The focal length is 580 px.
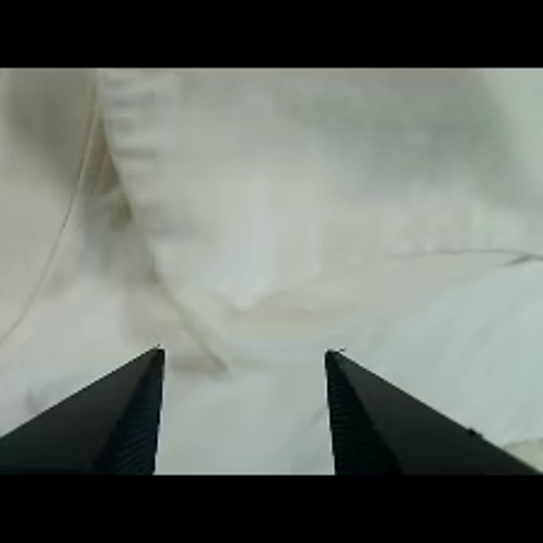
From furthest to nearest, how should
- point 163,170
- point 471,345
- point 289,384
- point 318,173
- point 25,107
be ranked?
point 471,345 > point 289,384 > point 318,173 > point 163,170 > point 25,107

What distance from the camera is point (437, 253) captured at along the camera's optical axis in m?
0.27

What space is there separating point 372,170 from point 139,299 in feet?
0.34

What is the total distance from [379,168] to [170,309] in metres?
0.10

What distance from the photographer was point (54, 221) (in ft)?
0.58

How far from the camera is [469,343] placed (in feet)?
1.04

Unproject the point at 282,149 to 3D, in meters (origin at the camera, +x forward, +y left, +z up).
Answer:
(0.206, -0.010, 0.047)

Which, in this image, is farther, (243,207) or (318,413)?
(318,413)

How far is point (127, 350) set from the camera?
21.0cm

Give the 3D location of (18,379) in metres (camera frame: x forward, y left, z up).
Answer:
(0.194, 0.078, -0.033)

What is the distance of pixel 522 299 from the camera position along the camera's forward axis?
12.77 inches

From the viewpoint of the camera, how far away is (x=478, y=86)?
238mm

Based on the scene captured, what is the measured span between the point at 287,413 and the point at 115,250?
0.403ft

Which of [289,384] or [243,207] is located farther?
[289,384]

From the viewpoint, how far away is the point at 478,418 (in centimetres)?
35.9

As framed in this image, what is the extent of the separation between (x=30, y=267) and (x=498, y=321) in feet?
0.82

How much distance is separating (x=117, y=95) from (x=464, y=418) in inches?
11.07

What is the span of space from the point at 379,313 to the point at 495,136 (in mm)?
93

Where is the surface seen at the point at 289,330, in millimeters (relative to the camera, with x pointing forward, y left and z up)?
(248, -16, -21)

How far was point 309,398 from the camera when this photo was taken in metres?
0.27

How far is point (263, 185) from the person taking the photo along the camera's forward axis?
20.8 cm

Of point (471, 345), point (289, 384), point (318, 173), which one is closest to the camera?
point (318, 173)
